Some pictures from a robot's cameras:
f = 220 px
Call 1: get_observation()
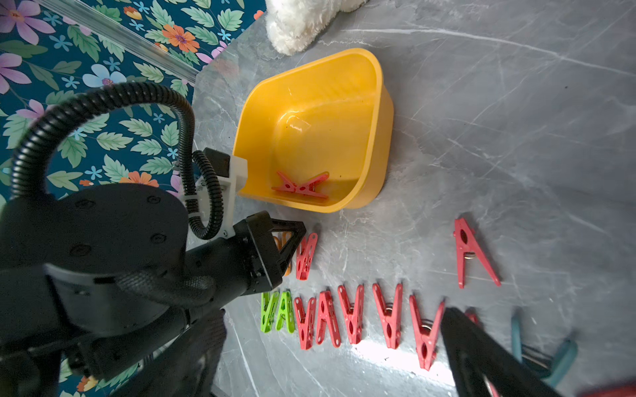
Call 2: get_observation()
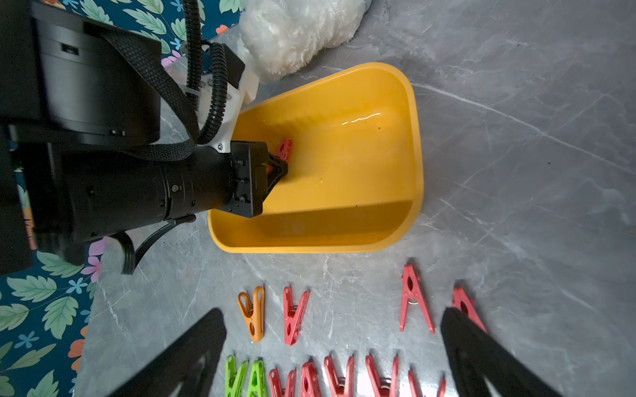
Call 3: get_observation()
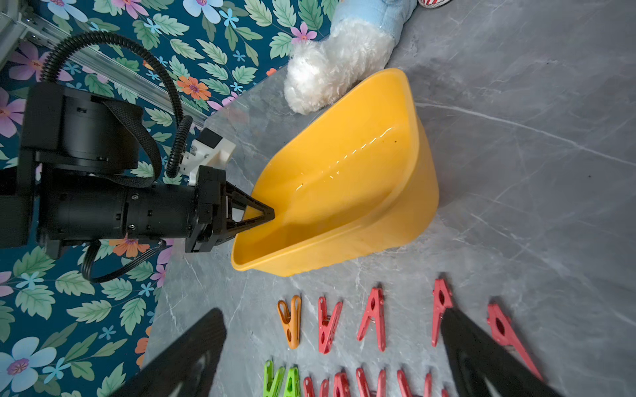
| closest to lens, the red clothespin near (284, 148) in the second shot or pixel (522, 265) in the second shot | Pixel (522, 265) in the second shot. |
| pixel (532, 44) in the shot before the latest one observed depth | 21.3 centimeters. |
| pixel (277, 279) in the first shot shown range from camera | 20.8 centimeters. |
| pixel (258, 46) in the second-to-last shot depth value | 21.2 centimeters. |
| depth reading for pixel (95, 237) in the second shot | 12.4 centimeters. |
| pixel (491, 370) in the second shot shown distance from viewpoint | 6.3 centimeters. |
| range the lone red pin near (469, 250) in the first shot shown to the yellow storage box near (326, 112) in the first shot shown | 23.3 centimeters. |
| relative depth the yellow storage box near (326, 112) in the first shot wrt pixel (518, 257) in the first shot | 14.1 centimeters. |
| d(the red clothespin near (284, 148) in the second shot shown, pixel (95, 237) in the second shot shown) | 21.2 centimeters. |
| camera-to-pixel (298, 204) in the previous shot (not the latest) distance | 28.8 centimeters. |
